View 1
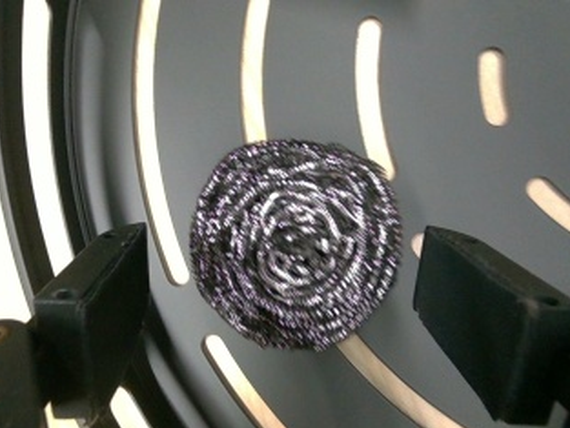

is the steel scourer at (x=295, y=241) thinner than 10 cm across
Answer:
yes
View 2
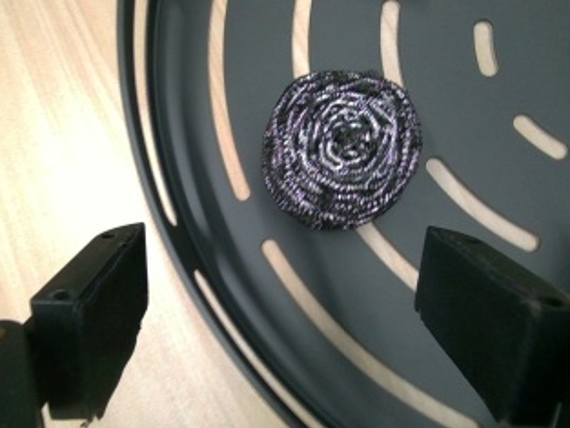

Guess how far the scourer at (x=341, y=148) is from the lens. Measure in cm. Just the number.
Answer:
13.9
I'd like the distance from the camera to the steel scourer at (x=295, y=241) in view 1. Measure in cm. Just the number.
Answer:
10.2
